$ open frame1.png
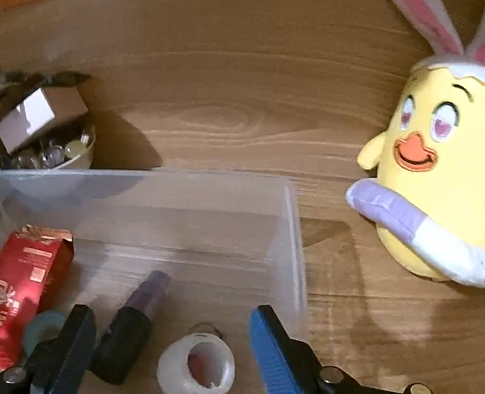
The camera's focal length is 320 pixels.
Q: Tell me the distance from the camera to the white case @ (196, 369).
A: Roughly 156mm.
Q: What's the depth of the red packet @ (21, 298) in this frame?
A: That's 182mm.
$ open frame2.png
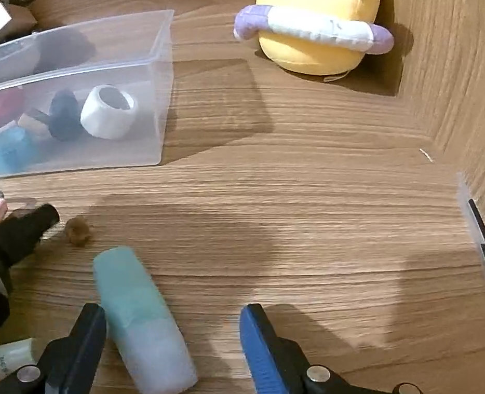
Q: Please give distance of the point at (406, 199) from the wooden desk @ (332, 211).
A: ~59mm
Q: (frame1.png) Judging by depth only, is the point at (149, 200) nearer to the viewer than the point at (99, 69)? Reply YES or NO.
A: YES.
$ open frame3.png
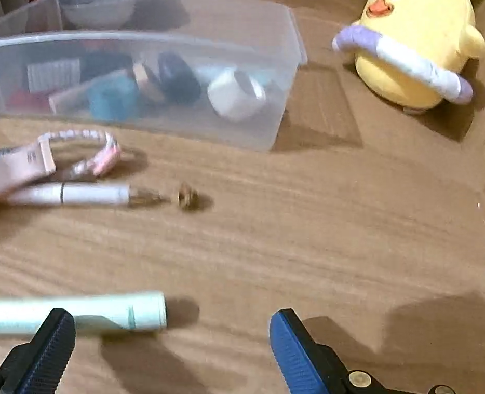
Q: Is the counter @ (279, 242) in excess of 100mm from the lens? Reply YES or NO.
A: YES.
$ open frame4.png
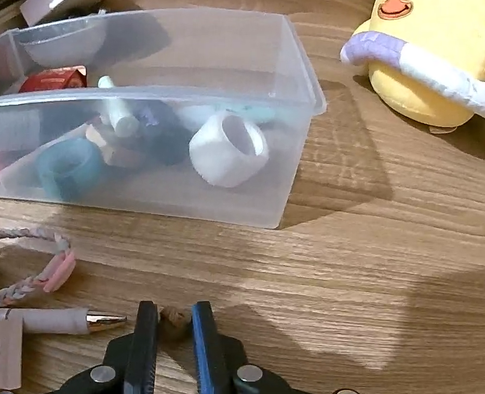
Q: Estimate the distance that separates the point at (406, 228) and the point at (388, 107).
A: I'd say 163mm.
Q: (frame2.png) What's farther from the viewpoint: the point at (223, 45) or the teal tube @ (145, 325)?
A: The point at (223, 45) is the farther one.
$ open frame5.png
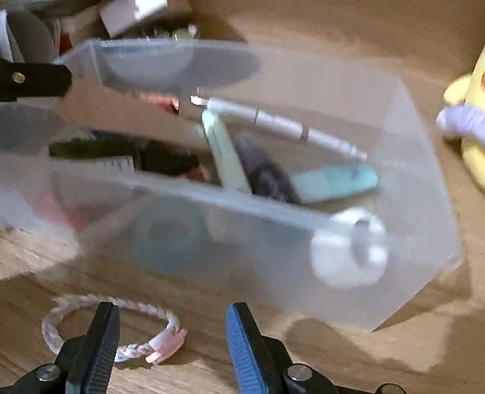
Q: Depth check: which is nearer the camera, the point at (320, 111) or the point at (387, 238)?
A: The point at (387, 238) is in front.
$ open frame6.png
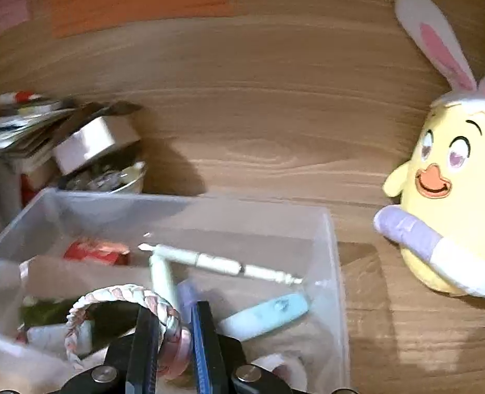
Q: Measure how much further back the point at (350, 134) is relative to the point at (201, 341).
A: The point at (350, 134) is farther by 251mm.
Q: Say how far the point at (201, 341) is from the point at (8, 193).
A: Estimated: 301mm.
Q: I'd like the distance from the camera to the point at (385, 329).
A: It's roughly 236mm from the lens.
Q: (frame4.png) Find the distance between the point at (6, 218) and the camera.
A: Close to 155mm.
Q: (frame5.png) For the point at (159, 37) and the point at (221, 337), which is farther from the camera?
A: It would be the point at (159, 37).
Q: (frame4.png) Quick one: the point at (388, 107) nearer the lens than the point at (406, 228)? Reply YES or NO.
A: NO.
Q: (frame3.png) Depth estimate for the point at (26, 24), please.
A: That's 233mm.
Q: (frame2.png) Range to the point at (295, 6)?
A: The camera is 243mm from the point at (295, 6).
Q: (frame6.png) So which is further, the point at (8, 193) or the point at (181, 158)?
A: The point at (181, 158), I'd say.
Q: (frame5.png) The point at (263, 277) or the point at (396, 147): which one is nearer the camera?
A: That would be the point at (263, 277).
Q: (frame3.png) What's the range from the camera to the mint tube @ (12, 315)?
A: 100mm.
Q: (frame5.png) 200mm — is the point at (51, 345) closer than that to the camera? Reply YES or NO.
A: YES.
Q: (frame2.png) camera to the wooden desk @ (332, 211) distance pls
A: About 178mm from the camera.
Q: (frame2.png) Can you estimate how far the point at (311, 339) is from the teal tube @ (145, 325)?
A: It comes to 68mm.
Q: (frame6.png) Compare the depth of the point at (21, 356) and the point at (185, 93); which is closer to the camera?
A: The closer one is the point at (21, 356).
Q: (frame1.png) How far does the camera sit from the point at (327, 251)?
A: Its depth is about 270mm.
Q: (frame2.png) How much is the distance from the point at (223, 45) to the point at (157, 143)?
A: approx 269mm
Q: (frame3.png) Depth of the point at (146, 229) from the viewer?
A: I'd say 161mm.
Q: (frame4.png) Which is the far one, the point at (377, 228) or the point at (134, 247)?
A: My answer is the point at (377, 228).
